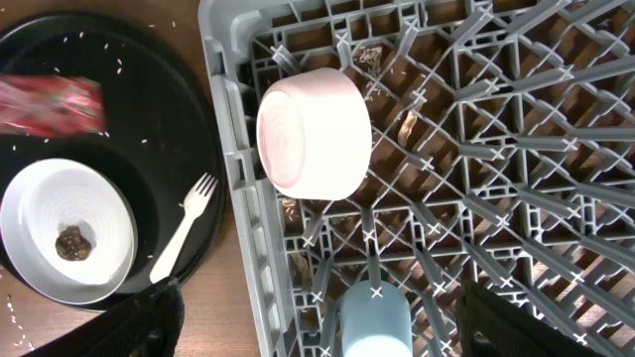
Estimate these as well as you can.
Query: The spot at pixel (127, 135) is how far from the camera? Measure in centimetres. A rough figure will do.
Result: 39 centimetres.
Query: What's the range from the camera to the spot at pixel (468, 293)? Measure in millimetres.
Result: 89 millimetres.
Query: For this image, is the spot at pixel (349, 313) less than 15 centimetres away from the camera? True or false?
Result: False.
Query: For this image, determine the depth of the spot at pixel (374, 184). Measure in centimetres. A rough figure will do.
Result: 35 centimetres.
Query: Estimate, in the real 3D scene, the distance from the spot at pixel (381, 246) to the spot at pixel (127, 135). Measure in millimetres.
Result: 328 millimetres.
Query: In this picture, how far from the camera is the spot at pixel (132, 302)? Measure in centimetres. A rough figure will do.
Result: 7 centimetres.
